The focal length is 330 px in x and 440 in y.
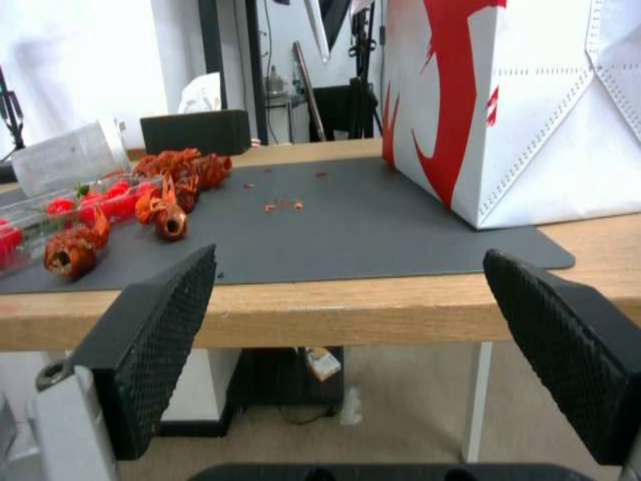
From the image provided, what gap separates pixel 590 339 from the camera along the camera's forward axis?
0.244 feet

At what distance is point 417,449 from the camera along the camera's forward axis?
1038mm

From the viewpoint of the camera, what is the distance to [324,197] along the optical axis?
402 millimetres

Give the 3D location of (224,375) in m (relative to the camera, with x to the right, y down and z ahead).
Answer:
(-0.371, 0.363, 1.193)

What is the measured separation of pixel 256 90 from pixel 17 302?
1313 mm

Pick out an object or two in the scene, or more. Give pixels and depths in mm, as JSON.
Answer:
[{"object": "bag", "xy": [508, 114], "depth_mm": 253}, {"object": "shells", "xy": [166, 214], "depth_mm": 310}, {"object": "mat", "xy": [347, 228], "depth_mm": 308}]

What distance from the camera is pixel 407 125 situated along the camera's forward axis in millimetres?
391

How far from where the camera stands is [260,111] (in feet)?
4.847

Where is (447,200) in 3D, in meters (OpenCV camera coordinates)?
(0.120, -0.033, 0.320)

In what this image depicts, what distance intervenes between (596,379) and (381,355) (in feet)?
4.496

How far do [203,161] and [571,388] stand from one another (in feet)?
1.668

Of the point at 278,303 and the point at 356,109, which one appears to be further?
the point at 356,109

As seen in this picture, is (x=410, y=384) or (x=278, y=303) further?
(x=410, y=384)

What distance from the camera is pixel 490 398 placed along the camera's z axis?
3.853ft

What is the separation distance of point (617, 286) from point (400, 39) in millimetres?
295

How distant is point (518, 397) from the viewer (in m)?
1.164

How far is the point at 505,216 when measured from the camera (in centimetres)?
27.3
